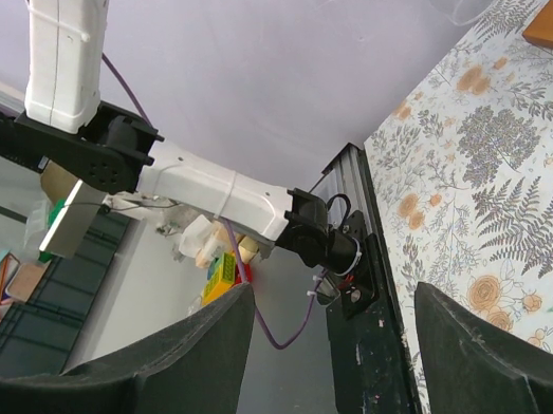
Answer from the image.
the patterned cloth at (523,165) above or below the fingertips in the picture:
above
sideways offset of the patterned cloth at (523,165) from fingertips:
21.2 centimetres right
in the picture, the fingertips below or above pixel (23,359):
above
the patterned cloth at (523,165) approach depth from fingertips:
28.7 centimetres
